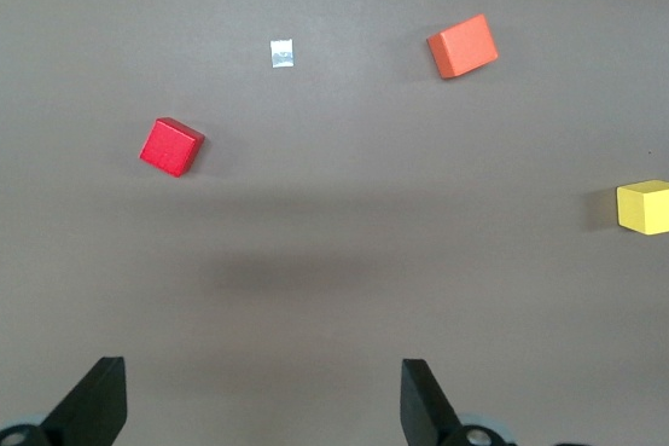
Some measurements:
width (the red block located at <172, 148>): 5.4 cm
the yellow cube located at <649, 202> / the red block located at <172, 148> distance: 53.4 cm
